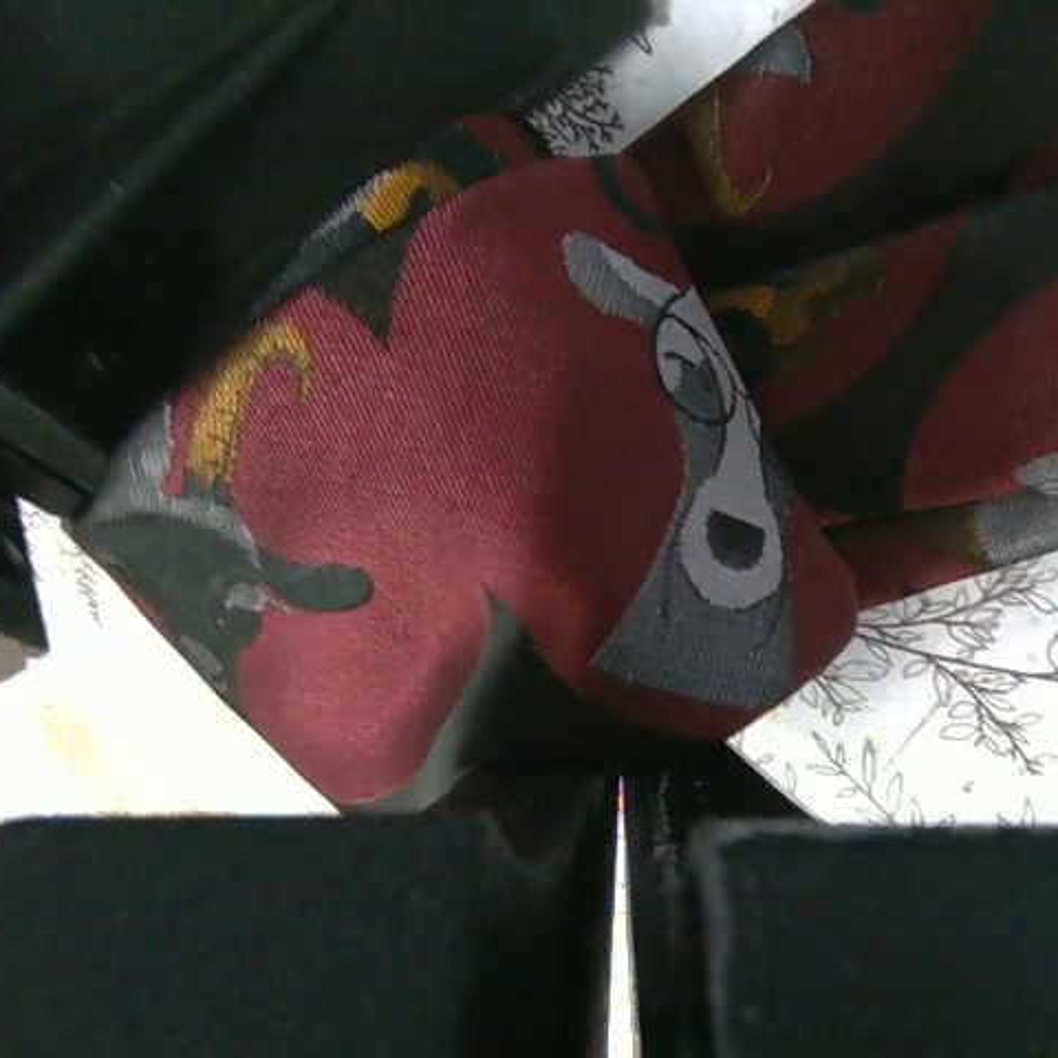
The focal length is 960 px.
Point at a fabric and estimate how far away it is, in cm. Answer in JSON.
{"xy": [1039, 270], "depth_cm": 9.7}
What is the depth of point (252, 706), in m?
0.106
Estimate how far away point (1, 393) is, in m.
0.083
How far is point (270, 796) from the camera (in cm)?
20.9
